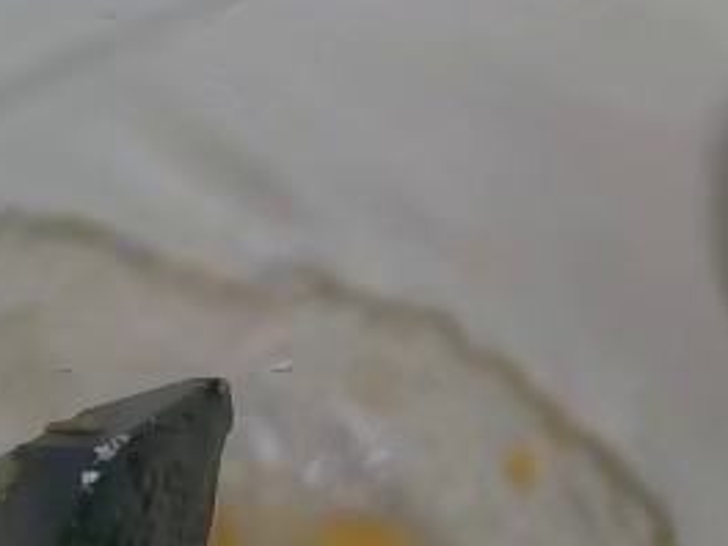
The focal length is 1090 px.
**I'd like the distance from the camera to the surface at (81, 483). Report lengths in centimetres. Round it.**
Roughly 7 cm from the viewpoint.

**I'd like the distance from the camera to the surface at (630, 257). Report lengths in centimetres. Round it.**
Roughly 28 cm from the viewpoint.

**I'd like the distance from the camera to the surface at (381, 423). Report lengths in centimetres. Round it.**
Roughly 26 cm from the viewpoint.

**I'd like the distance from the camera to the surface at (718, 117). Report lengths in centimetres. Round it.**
Roughly 31 cm from the viewpoint.

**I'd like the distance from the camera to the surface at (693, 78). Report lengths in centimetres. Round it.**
Roughly 31 cm from the viewpoint.

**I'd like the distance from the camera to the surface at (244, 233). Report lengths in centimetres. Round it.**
Roughly 28 cm from the viewpoint.

